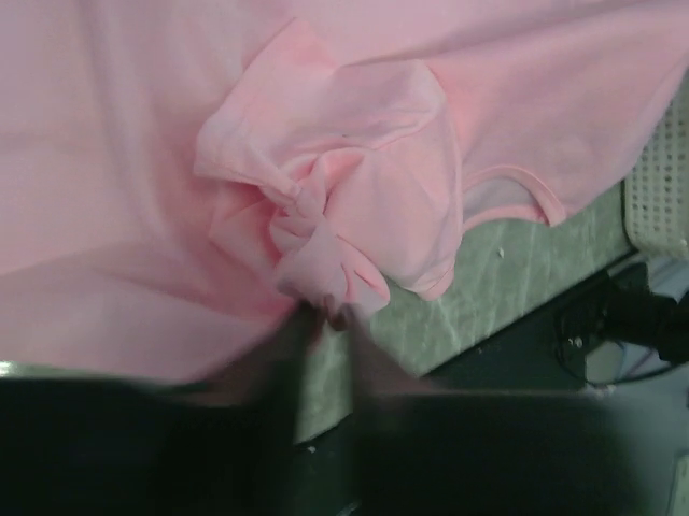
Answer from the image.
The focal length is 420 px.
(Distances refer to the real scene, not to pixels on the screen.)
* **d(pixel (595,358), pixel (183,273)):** 19.2 inches
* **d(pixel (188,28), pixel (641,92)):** 11.6 inches
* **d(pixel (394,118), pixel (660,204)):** 15.9 inches
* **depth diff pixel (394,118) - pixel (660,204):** -9.0 inches
